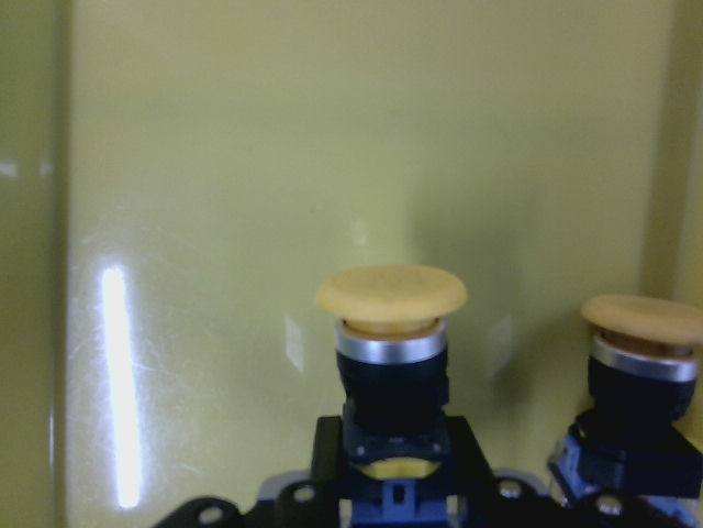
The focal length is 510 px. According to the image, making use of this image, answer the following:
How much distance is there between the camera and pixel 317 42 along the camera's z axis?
6.76 inches

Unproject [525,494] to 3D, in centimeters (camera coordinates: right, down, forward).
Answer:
(3.7, 5.0, 11.1)

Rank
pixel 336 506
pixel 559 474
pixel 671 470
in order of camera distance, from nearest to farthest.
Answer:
pixel 336 506, pixel 671 470, pixel 559 474

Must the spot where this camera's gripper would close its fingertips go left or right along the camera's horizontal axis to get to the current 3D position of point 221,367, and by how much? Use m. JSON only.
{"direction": "left", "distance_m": 0.060}

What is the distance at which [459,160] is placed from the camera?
6.81 inches

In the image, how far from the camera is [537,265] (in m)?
0.175

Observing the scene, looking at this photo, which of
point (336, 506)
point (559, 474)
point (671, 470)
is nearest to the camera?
point (336, 506)

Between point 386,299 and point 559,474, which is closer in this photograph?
point 386,299

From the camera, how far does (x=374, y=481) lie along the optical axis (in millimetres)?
125

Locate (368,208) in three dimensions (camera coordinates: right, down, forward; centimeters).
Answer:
(0.5, -1.9, 17.6)

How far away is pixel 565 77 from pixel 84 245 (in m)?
0.176

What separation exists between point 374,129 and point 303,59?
0.109 ft

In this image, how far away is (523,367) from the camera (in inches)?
7.04

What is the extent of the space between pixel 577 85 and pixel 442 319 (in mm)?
97

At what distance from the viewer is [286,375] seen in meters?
0.185

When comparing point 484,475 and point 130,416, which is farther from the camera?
point 130,416

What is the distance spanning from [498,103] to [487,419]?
0.359ft

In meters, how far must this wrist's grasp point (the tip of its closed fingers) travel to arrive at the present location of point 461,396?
0.036

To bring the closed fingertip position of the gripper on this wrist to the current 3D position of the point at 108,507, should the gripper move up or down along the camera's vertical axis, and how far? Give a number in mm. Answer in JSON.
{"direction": "down", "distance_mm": 35}

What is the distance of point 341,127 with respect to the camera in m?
0.174

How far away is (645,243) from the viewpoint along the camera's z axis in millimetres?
171

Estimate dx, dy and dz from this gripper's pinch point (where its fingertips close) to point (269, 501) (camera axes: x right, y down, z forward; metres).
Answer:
(-0.031, -0.003, -0.043)

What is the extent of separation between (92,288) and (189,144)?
6.3 centimetres

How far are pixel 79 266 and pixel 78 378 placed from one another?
0.137 ft

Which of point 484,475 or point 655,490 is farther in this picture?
point 655,490

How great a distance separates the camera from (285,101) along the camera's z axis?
174 millimetres

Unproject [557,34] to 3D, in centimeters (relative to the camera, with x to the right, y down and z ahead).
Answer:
(6.7, -7.5, 16.7)
